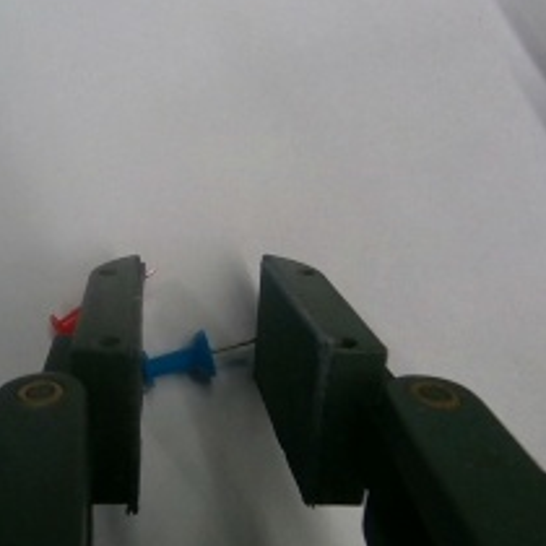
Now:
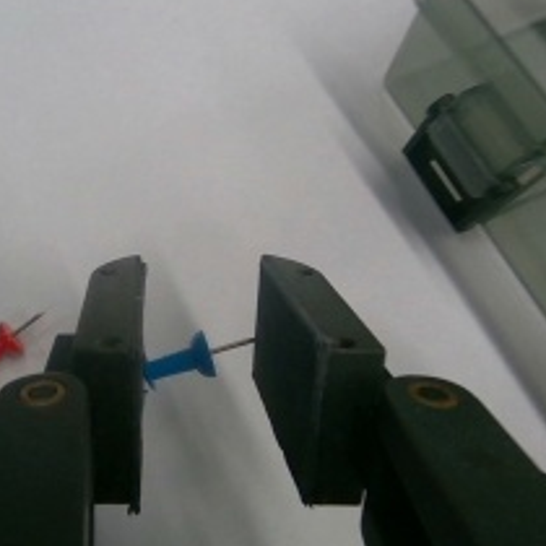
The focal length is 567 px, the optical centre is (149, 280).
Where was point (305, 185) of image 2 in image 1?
[479, 140]
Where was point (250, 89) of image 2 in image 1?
[415, 15]
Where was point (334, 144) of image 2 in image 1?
[516, 91]
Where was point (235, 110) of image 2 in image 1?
[395, 39]
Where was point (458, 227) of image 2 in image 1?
out of view
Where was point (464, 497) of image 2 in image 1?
on the gripper
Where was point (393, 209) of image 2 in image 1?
out of view
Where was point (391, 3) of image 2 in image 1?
out of view
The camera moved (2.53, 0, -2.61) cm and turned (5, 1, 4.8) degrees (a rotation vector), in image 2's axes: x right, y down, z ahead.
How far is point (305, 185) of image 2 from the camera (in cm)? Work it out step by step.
In image 1: (479, 140)
Lens distortion: small
With the camera's turn undone = (479, 140) rotated by (-5, -1, -4.8) degrees = (449, 167)
Shift in x = 449 - 305 = 144 px
Pixels from centre = 449 - 149 = 300 px
Depth = (focal length · move right - pixels from centre · move ahead) / shift = (567 · 2.53 - 300 · (-2.61)) / 144 = (1434.51 - (-783)) / 144 = 2217.51 / 144 = 15.4 cm
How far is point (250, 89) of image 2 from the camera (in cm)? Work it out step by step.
In image 1: (415, 15)
Lens distortion: small
With the camera's turn undone = (415, 15) rotated by (-5, -1, -4.8) degrees = (373, 55)
Shift in x = 373 - 250 = 123 px
Pixels from centre = 373 - 149 = 224 px
Depth = (focal length · move right - pixels from centre · move ahead) / shift = (567 · 2.53 - 224 · (-2.61)) / 123 = (1434.51 - (-584.64)) / 123 = 2019.15 / 123 = 16.4 cm
